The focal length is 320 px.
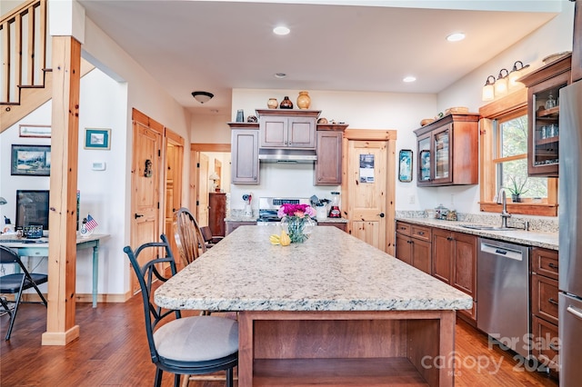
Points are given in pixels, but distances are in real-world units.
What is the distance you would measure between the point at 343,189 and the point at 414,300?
12.9 feet

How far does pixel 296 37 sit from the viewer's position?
3.15 m

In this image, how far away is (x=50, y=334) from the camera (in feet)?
8.34

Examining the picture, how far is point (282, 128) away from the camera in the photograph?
172 inches

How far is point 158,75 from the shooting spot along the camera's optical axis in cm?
427

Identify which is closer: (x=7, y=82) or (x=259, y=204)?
(x=7, y=82)

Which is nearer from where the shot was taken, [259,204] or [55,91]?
[55,91]

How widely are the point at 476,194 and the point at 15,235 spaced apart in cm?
497

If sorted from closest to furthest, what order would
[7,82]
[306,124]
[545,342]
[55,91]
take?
[545,342] < [55,91] < [7,82] < [306,124]

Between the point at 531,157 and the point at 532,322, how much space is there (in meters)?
1.21

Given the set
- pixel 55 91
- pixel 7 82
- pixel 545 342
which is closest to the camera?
pixel 545 342

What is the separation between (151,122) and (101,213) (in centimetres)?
141

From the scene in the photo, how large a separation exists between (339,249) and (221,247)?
0.65m

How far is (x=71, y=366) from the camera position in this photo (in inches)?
88.0

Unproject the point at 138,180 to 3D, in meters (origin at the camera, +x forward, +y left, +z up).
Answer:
(4.02, 1.90, 0.16)

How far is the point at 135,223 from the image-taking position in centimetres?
397

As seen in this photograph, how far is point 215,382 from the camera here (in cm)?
204

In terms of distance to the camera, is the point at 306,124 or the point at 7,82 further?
the point at 306,124

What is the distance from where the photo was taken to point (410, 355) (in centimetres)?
116

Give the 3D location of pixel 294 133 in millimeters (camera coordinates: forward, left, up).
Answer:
(4371, -43, 808)

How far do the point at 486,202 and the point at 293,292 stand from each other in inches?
138

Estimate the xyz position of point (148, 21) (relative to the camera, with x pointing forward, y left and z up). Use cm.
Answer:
(289, 128, 155)

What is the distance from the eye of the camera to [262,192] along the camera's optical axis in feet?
15.5
